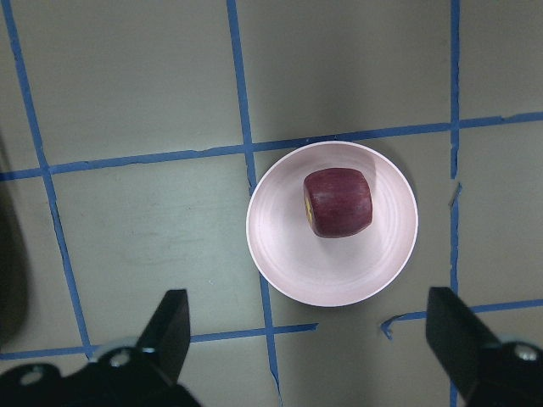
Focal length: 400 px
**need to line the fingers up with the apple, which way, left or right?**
right

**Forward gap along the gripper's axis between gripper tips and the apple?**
24.7 centimetres

